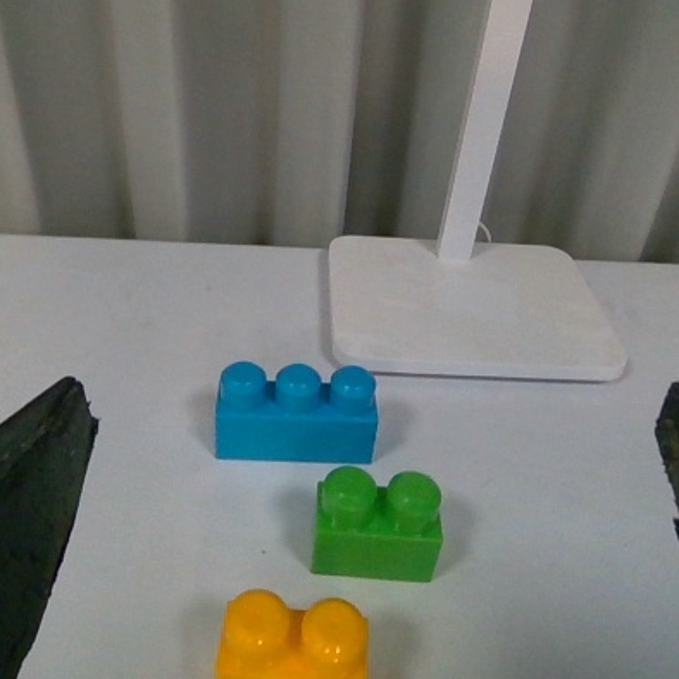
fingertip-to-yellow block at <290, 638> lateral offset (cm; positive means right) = -1.5
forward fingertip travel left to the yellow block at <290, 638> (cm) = 9.2
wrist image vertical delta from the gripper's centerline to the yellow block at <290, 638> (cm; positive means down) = +20.6
